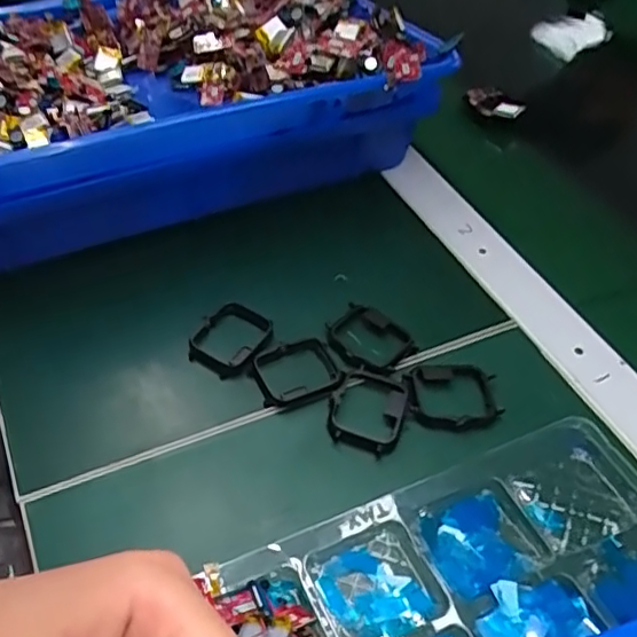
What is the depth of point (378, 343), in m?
0.37
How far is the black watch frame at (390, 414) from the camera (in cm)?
34.7
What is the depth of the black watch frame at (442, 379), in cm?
35.2
